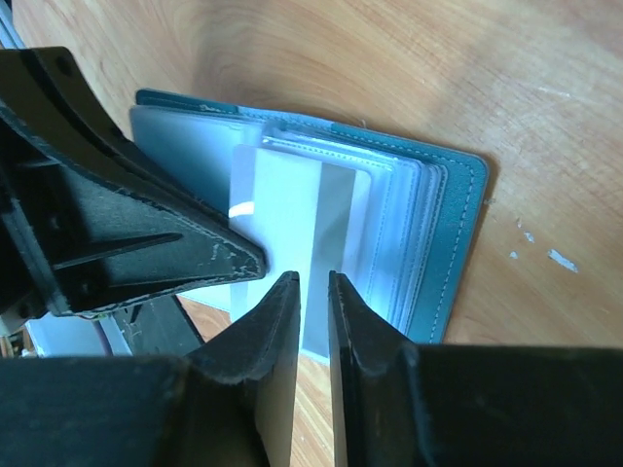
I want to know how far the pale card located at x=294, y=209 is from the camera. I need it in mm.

I'd estimate 157 millimetres.

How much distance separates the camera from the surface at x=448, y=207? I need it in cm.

Roughly 13.5 centimetres.

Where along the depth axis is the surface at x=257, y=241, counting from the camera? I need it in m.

That's 0.170 metres.

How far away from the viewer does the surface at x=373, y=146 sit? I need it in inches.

Approximately 5.8 inches.

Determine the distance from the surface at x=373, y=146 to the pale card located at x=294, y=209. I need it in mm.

About 37 millimetres.

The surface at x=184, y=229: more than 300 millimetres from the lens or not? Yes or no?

No

